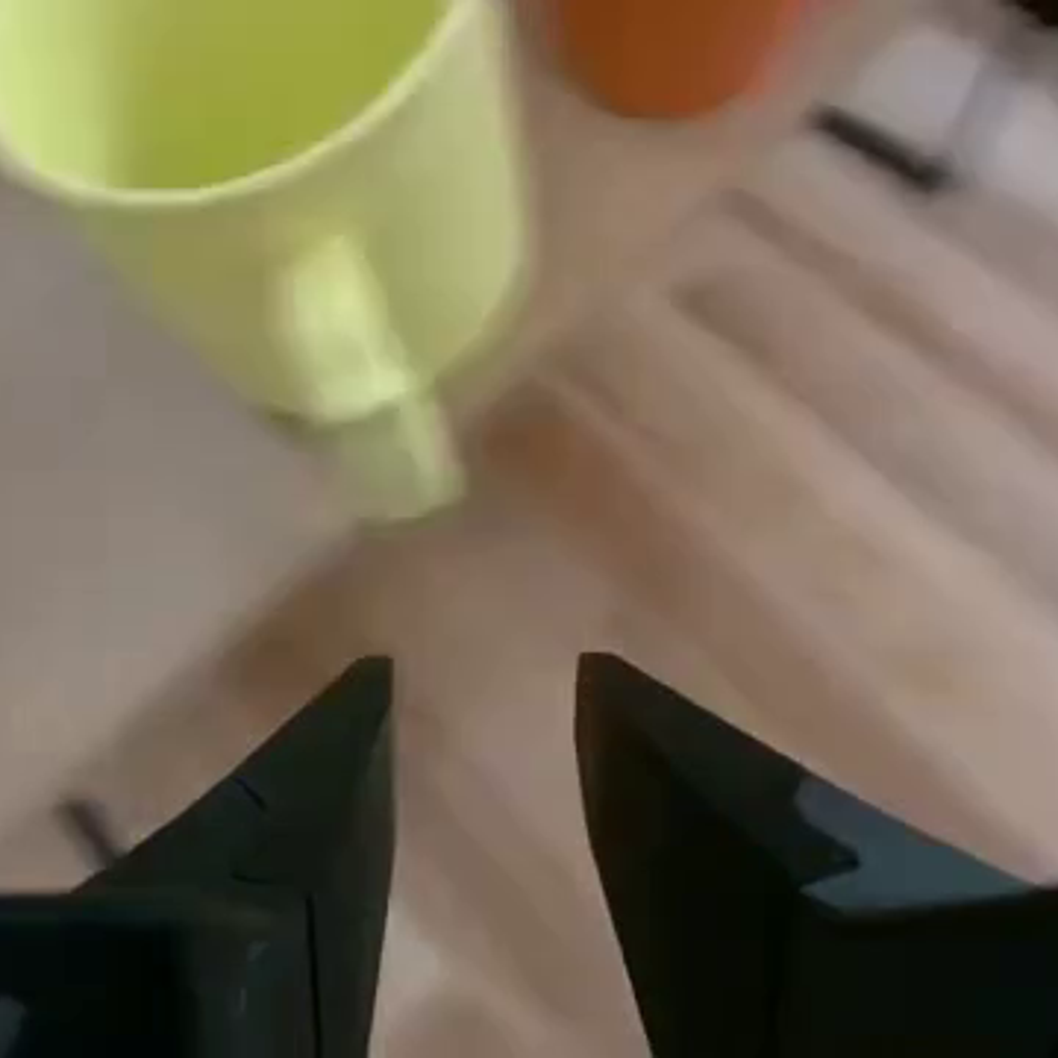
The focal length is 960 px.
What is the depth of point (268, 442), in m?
0.220
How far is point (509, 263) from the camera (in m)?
0.212
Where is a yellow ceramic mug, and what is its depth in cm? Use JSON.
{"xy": [377, 251], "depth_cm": 15.8}
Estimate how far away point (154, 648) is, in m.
0.210
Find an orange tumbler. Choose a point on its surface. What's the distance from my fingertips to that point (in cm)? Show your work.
Where the fingertips would meet: pixel (499, 691), depth ≈ 10.9 cm
Orange tumbler: pixel (665, 57), depth ≈ 20.5 cm
Ahead = object depth - fingertip depth = 20.5 - 10.9 = 9.6 cm
Right of the fingertips ≈ 4.5 cm
Down from the fingertips ≈ -12.1 cm
Total distance = sqrt(ahead^2 + right^2 + down^2) = sqrt(9.6^2 + 4.5^2 + (-12.1)^2) = 16.1 cm
